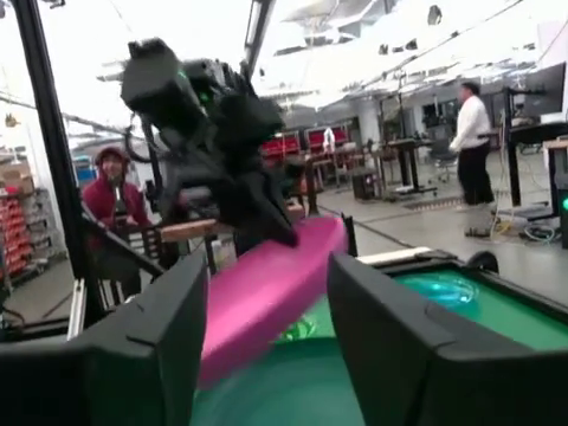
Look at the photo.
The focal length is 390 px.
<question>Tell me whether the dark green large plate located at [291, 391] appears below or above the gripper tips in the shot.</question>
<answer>Below.</answer>
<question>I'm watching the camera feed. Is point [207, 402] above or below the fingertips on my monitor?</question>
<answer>Below.</answer>
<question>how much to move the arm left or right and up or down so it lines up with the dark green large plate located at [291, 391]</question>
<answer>Right 5.6 centimetres, down 26.7 centimetres.</answer>
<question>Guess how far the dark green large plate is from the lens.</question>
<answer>Approximately 40.9 centimetres.</answer>
